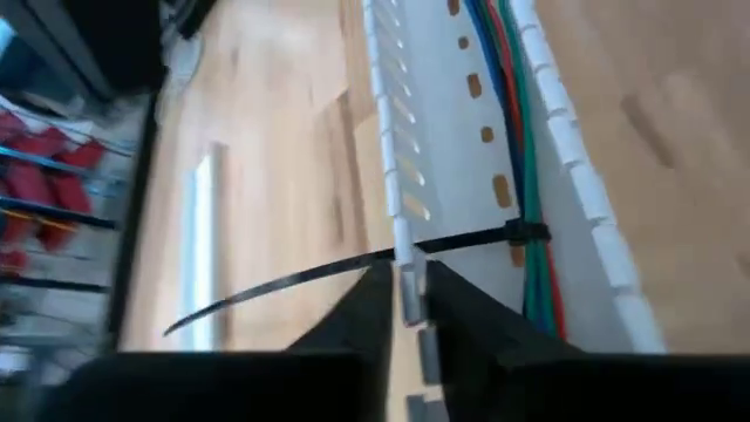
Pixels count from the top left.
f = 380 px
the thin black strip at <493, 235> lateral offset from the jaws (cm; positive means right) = +3.0
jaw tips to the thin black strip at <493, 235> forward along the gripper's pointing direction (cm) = 2.3
